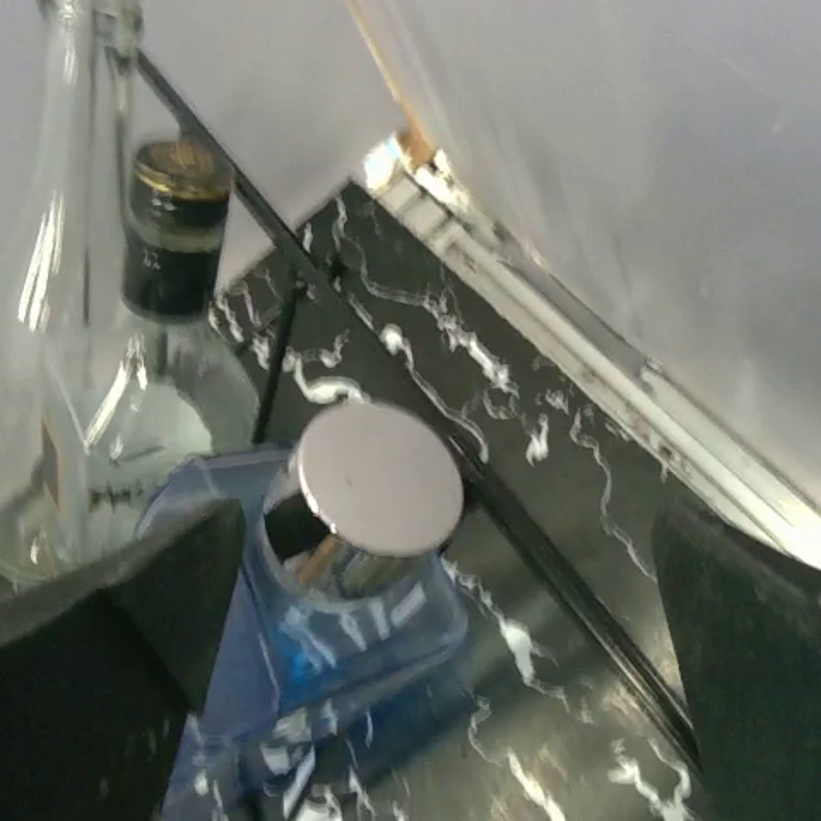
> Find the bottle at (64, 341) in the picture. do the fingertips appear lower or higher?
In the picture, the fingertips appear lower than the bottle at (64, 341).
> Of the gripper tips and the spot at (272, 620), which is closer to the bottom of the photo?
The spot at (272, 620) is closer to the bottom edge than the gripper tips.
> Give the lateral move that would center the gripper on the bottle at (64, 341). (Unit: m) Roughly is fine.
My estimate is 0.15m to the left.
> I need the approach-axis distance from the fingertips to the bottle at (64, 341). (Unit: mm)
140mm forward.
